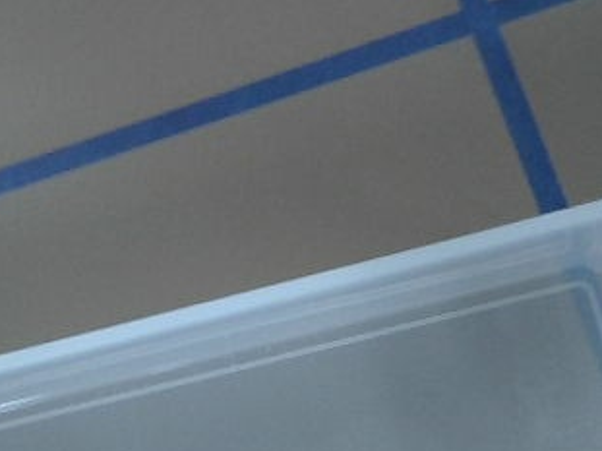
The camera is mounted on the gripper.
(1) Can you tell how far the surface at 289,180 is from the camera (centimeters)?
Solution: 33.2 centimeters
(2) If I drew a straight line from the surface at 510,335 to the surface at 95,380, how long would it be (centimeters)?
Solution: 14.8 centimeters
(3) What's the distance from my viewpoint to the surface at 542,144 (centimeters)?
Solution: 33.2 centimeters
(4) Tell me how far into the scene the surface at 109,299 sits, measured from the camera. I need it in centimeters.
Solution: 32.8 centimeters
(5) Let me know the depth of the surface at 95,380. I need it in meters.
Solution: 0.322 meters
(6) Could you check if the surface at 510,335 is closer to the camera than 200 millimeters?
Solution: no
